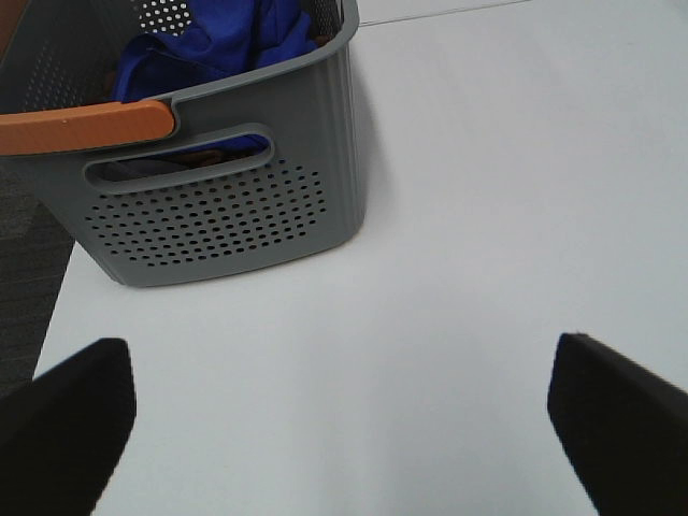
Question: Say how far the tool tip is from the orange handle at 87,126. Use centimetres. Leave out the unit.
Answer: 25.1

